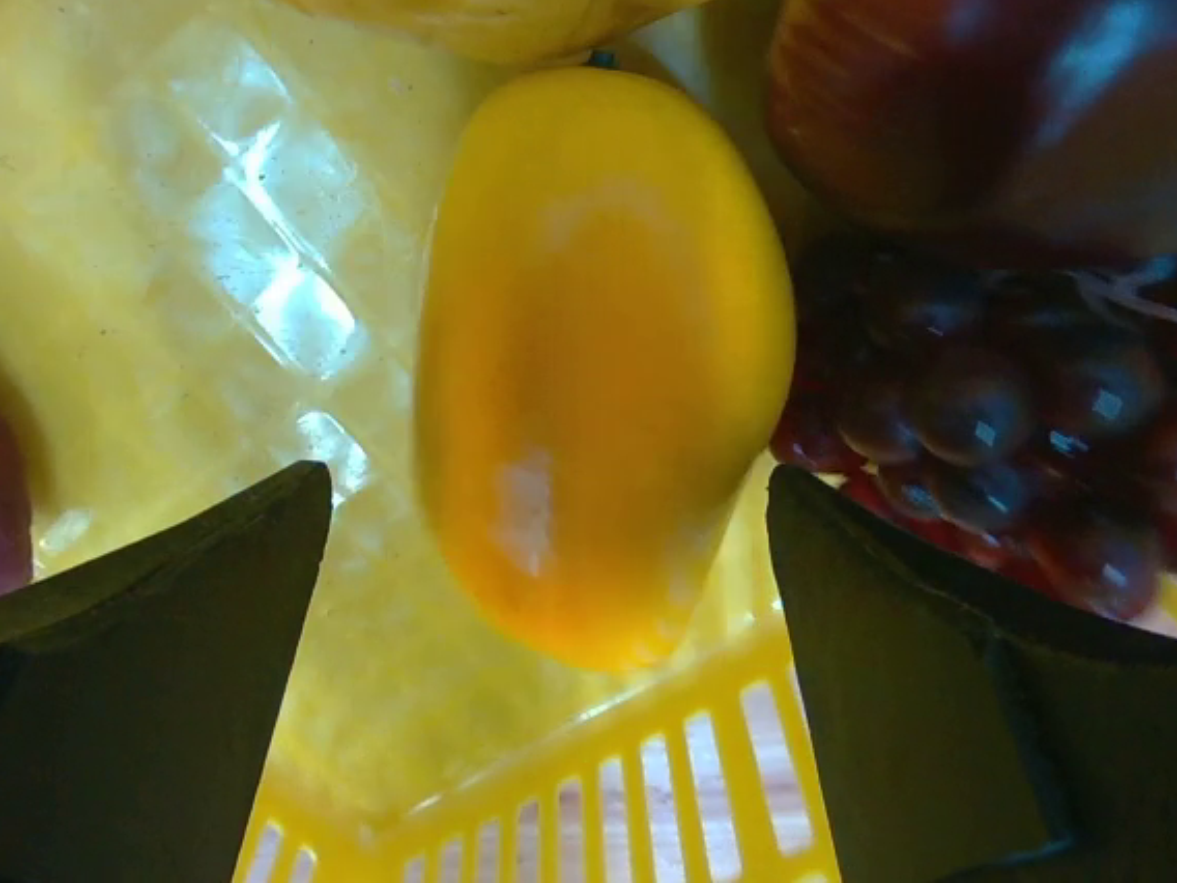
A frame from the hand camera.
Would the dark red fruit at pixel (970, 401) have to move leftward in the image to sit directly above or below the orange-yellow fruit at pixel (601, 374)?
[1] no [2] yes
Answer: [2]
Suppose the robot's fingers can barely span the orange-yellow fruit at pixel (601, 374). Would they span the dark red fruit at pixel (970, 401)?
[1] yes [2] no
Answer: [1]
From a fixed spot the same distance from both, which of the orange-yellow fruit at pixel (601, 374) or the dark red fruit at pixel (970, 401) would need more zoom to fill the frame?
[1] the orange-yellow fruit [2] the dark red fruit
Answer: [2]
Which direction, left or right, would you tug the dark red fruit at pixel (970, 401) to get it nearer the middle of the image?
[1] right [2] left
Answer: [2]
